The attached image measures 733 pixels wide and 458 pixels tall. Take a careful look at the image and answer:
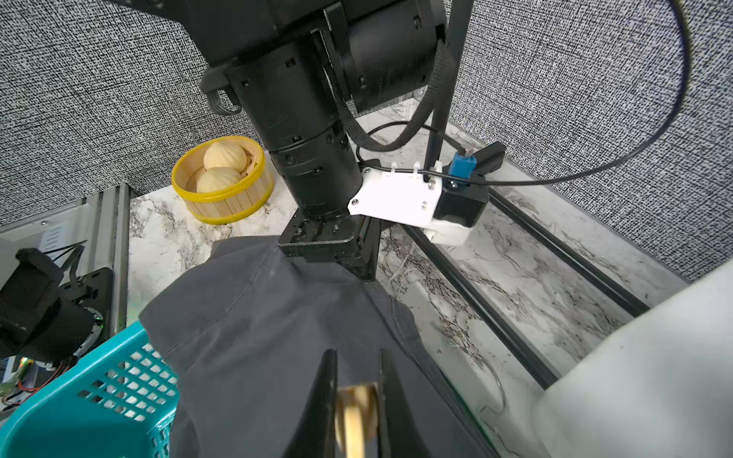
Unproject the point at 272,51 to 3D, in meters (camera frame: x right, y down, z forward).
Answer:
(-0.043, -0.081, 0.129)

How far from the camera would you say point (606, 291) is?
0.354 m

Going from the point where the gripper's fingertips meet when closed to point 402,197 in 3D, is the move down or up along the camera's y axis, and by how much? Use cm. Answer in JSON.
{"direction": "up", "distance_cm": 6.7}

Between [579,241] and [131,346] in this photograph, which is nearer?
[131,346]

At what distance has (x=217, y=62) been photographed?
11.9 cm

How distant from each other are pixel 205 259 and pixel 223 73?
14.32 inches

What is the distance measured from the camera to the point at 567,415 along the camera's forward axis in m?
0.245

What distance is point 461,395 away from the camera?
291 millimetres

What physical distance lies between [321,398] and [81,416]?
11.90 inches

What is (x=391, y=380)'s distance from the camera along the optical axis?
7.6 centimetres

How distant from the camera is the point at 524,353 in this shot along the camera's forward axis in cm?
30.7

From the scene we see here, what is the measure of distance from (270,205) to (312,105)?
1.205ft

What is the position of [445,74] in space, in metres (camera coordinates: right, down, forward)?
(0.049, -0.077, 0.142)

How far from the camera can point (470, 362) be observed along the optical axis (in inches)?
12.29

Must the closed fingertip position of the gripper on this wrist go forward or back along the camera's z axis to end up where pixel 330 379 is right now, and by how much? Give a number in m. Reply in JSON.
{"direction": "back", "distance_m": 0.018}

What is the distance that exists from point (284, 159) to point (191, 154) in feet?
1.409

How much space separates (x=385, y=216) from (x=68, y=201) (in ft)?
2.248

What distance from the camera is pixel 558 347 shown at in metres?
0.320

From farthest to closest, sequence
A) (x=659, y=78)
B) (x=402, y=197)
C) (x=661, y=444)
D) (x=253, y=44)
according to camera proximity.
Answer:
(x=659, y=78), (x=661, y=444), (x=402, y=197), (x=253, y=44)

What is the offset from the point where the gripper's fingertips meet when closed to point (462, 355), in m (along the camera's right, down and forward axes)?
(0.131, 0.104, 0.222)

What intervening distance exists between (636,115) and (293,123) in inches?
20.17

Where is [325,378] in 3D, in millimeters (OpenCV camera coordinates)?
(-10, 44, 77)

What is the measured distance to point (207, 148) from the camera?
501 mm

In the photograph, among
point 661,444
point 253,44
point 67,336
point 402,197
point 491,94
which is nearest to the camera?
point 253,44

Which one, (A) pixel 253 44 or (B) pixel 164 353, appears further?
(B) pixel 164 353

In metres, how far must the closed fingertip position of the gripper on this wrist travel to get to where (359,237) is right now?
0.094

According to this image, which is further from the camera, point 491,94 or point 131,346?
point 491,94
